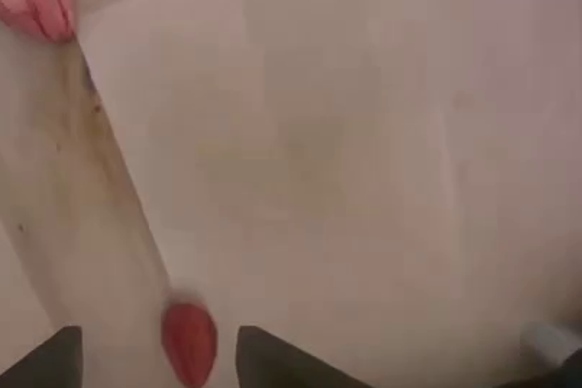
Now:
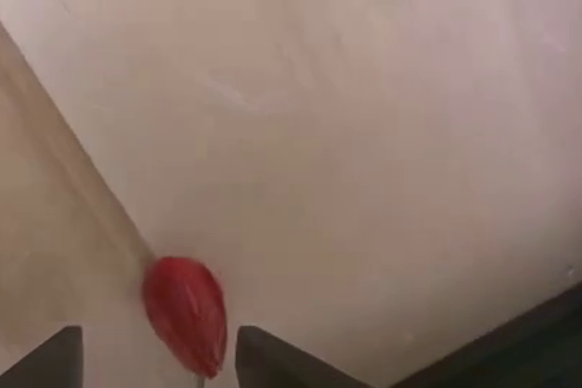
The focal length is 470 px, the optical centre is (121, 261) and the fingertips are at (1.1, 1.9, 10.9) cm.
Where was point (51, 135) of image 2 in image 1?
[126, 203]
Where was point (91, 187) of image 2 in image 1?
[145, 242]
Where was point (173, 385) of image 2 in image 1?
out of view
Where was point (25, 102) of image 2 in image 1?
[112, 176]
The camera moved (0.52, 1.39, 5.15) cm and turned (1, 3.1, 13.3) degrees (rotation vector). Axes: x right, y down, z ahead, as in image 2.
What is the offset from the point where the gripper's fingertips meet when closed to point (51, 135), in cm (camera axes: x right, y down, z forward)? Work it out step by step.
Same point in image 1: (126, 203)
Lens distortion: small
Without the rotation = (126, 203) rotated by (-1, -3.1, -13.3) degrees = (88, 214)
Parallax in y = 214 - 135 = 79 px
Pixels from centre = 214 - 261 = -47 px
Depth = (focal length · move down - pixels from centre · move ahead) / parallax = (470 · 1.39 - (-47) · 5.15) / 79 = (653.3 - (-242.05)) / 79 = 895.35 / 79 = 11.3 cm
Right of the camera = (x - centre x) · depth / focal length = (51 - 121) · 11.3 / 470 = -1.7 cm
Down from the camera = (y - centre y) · depth / focal length = (135 - 261) · 11.3 / 470 = -3.0 cm
From the fingertips = (right, down, depth) - fingertips = (-1.7, -3.0, 11.3) - (1.1, 1.9, 10.9) = (-2.8, -4.9, 0.4) cm
Between the fingers? no
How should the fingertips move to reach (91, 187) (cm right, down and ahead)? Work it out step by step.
Same point in image 1: (145, 242)
Lens distortion: small
Without the rotation = (145, 242) rotated by (-1, -3.1, -13.3) degrees = (116, 248)
Parallax in y = 248 - 187 = 61 px
Pixels from centre = 248 - 261 = -13 px
Depth = (focal length · move down - pixels from centre · move ahead) / parallax = (470 · 1.39 - (-13) · 5.15) / 61 = (653.3 - (-66.95)) / 61 = 720.25 / 61 = 11.8 cm
Right of the camera = (x - centre x) · depth / focal length = (91 - 121) · 11.8 / 470 = -0.8 cm
Down from the camera = (y - centre y) · depth / focal length = (187 - 261) · 11.8 / 470 = -1.9 cm
From the fingertips = (right, down, depth) - fingertips = (-0.8, -1.9, 11.8) - (1.1, 1.9, 10.9) = (-1.9, -3.8, 0.9) cm
Between the fingers? no
